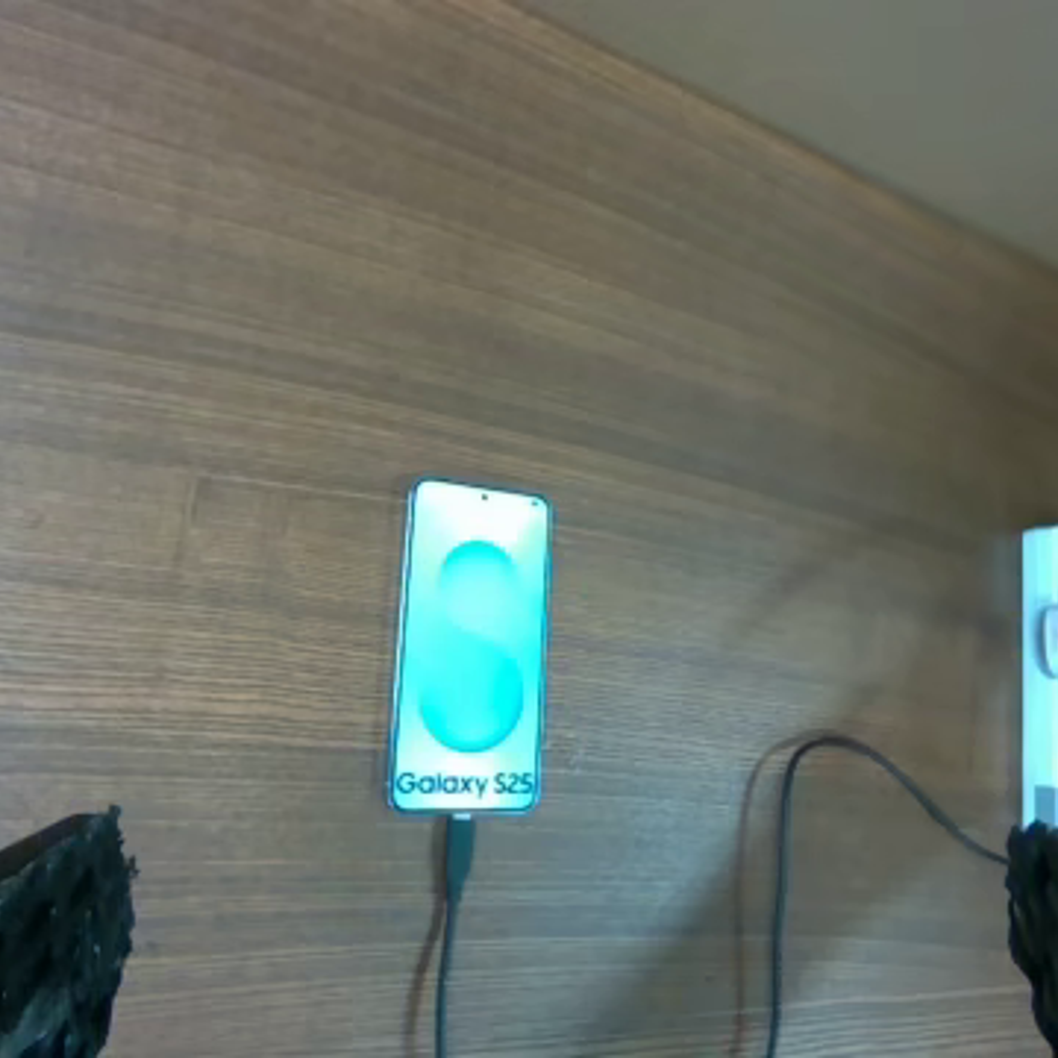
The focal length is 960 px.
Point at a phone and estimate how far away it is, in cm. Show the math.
Position in the image: (474, 598)
Endpoints: (463, 812), (478, 489)
Size in the image = sqrt((478 - 463)**2 + (812 - 489)**2) = 323 px
Actual size ~ 14.4 cm
Depth = focal length * actual size / size in the image = 960 * 14.4 / 323 = 42.8 cm
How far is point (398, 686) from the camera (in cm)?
41.4
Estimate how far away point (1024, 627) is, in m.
0.644
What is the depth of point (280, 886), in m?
0.379
